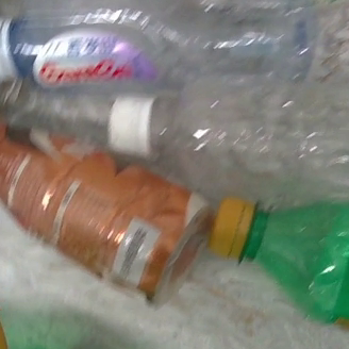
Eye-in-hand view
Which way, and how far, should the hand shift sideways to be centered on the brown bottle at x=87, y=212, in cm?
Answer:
left by 5.2cm
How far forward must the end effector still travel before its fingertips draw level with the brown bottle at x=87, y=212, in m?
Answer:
about 0.087m
